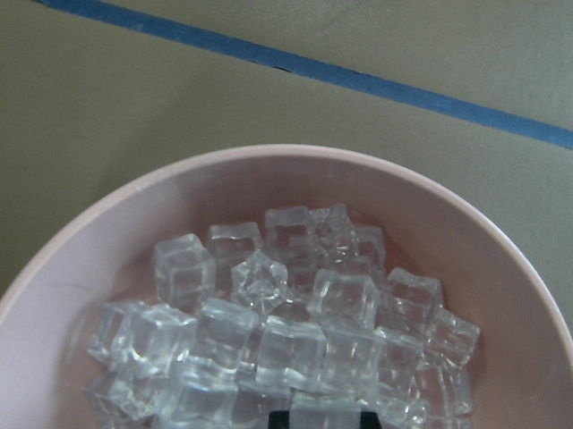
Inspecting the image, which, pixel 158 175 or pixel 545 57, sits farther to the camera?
pixel 545 57

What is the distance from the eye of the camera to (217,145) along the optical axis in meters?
0.221

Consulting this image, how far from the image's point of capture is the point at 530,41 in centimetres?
23.5

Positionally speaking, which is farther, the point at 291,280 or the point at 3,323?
the point at 291,280

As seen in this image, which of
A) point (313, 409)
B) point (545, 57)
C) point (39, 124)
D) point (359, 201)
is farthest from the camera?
point (545, 57)

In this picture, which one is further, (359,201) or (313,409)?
(359,201)

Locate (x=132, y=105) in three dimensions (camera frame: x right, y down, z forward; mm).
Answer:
(-82, -56, 217)

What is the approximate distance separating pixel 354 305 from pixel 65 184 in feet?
0.519

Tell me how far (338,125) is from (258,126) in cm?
4.4

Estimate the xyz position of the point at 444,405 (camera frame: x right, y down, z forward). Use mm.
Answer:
(69, 85, 182)

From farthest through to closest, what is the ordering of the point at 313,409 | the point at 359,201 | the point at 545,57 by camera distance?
the point at 545,57
the point at 359,201
the point at 313,409

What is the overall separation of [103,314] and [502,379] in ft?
0.547

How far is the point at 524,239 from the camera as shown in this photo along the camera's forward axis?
0.236 metres

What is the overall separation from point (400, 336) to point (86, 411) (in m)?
0.140

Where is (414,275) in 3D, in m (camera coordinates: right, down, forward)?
(0.058, 0.029, 0.189)

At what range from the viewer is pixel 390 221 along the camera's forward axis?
0.562ft

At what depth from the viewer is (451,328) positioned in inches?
7.09

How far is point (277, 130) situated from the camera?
0.731ft

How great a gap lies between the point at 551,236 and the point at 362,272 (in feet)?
0.434

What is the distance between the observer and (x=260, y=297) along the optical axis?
6.91 inches

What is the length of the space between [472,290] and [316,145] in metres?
0.107

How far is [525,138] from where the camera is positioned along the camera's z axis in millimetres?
235

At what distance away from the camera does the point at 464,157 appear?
0.232m
